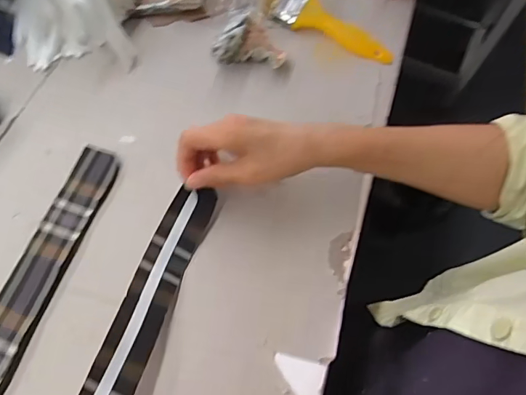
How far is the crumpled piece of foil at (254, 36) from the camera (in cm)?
50.6
